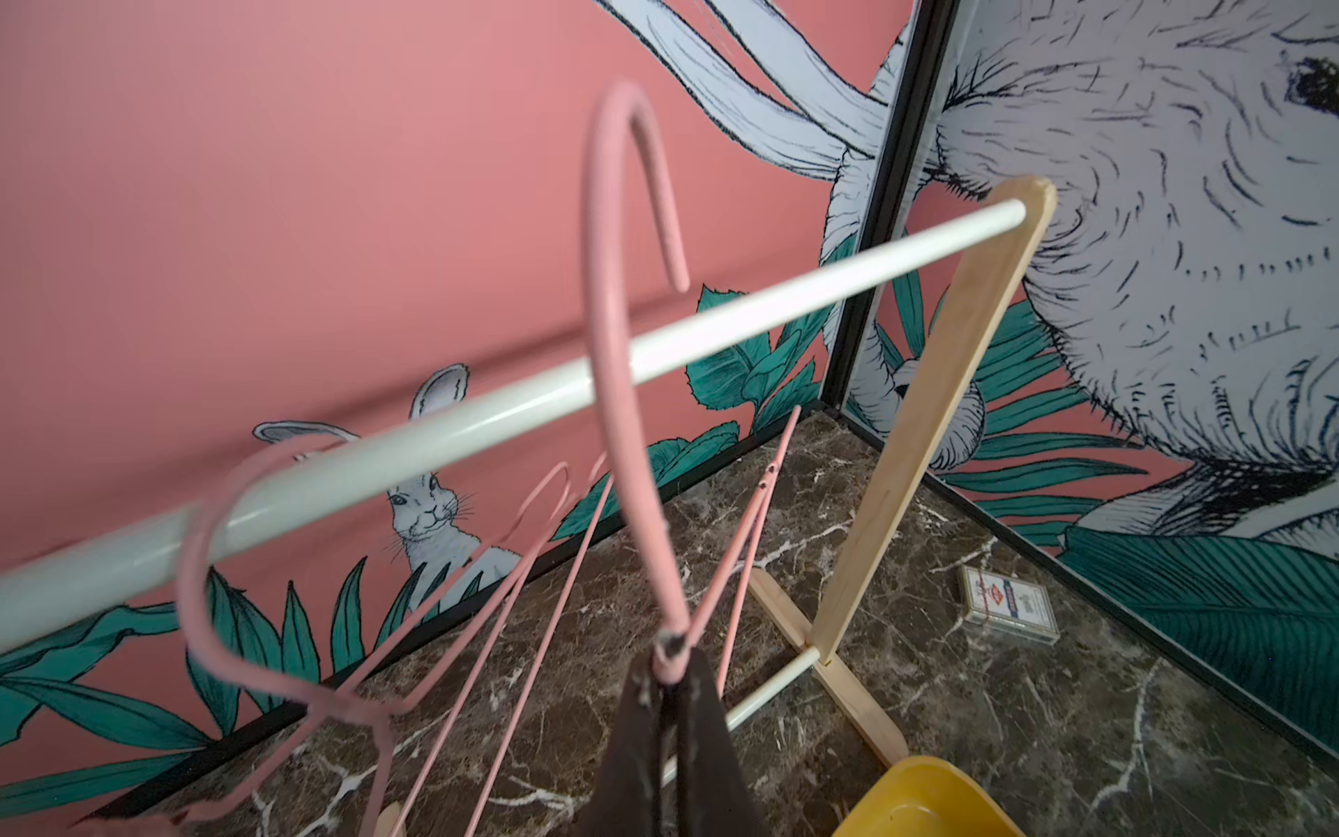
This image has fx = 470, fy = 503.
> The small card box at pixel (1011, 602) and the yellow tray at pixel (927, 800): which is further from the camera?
The small card box.
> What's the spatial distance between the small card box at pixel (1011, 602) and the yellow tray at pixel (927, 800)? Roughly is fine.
Approx. 9 inches.
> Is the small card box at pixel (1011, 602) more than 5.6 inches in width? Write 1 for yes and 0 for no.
0
